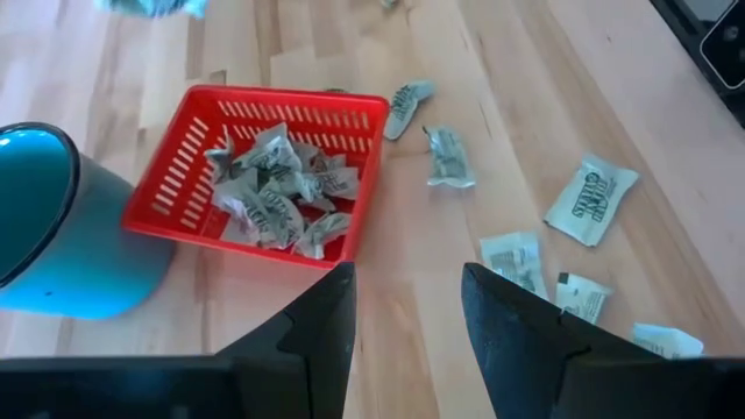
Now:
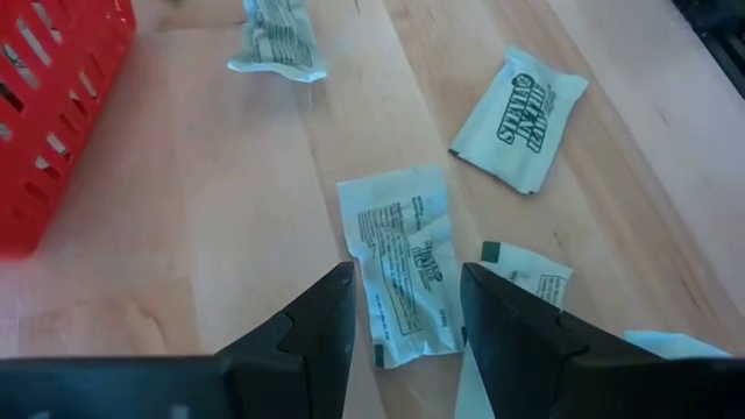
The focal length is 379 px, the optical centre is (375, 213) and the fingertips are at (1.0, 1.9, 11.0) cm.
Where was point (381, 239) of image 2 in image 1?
[502, 269]
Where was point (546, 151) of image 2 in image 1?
[604, 221]
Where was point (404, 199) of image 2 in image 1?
[515, 248]
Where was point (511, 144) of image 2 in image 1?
[581, 218]
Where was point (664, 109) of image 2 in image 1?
[703, 191]
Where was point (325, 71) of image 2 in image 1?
[474, 180]
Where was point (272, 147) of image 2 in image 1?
[447, 222]
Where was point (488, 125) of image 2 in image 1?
[567, 206]
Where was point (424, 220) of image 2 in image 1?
[525, 260]
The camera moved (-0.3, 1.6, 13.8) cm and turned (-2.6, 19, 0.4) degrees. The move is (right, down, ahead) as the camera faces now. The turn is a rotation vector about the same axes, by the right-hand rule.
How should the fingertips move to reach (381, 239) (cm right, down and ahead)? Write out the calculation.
Match in image 1: (502, 269)
Lens distortion: small
Corrected for the turn = (502, 269) rotated by (2.6, -19, -0.4) degrees = (372, 249)
Shift in y = 249 − 239 = 10 px
Pixels from centre = 249 − 213 = 36 px
Depth = (focal length × move down − pixels from centre × move ahead) ÷ shift = (379 × 1.6 − 36 × 13.8) ÷ 10 = (606.4 − 496.8) ÷ 10 = 109.6 ÷ 10 = 11.0 cm
Right of the camera = (x − centre x) × depth ÷ focal length = (381 − 375) × 11.0 ÷ 379 = 0.2 cm
Down from the camera = (y − centre y) × depth ÷ focal length = (239 − 213) × 11.0 ÷ 379 = 0.8 cm
Offset = (right, down, depth) − fingertips = (0.2, 0.8, 11.0) − (1.0, 1.9, 11.0) = (-0.8, -1.1, 0.0) cm
Is that point where the fingertips would close? maybe
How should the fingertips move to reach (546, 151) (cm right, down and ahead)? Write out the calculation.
Match in image 1: (604, 221)
Lens distortion: small
Corrected for the turn = (604, 221) rotated by (2.6, -19, -0.4) degrees = (457, 203)
Shift in x = 457 − 546 = -89 px
Pixels from centre = 457 − 375 = 82 px
Depth = (focal length × move right − pixels from centre × move ahead) ÷ shift = (379 × (-0.3) − 82 × 13.8) ÷ (-89) = (-113.7 − 1131.6) ÷ (-89) = -1245.3 ÷ (-89) = 14.0 cm
Right of the camera = (x − centre x) × depth ÷ focal length = (546 − 375) × 14.0 ÷ 379 = 6.3 cm
Down from the camera = (y − centre y) × depth ÷ focal length = (151 − 213) × 14.0 ÷ 379 = -2.3 cm
Offset = (right, down, depth) − fingertips = (6.3, -2.3, 14.0) − (1.0, 1.9, 11.0) = (5.3, -4.2, 3.0) cm
Is that point where the fingertips would close? no
